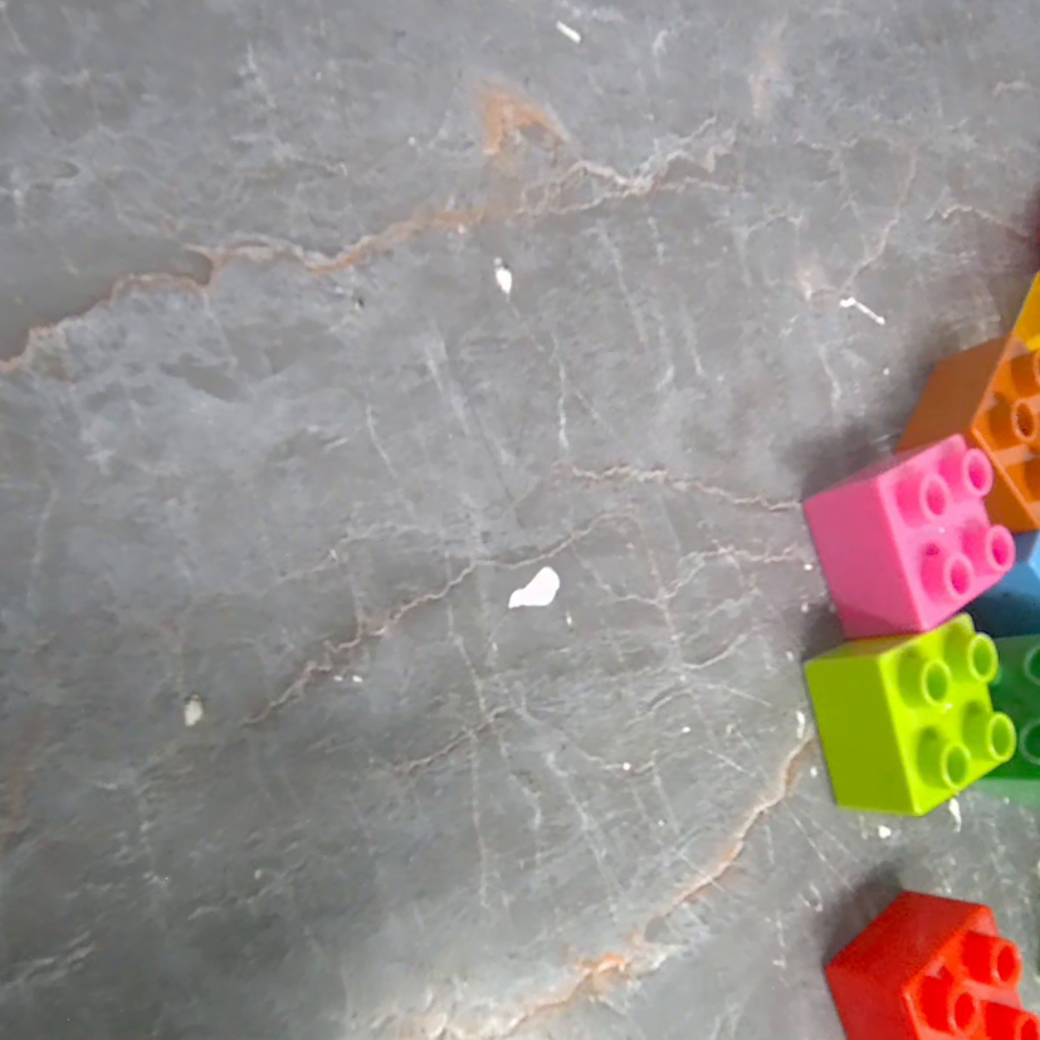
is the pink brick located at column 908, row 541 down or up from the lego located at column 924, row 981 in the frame up
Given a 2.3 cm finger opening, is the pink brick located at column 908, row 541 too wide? yes
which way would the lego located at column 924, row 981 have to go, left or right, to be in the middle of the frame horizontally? left
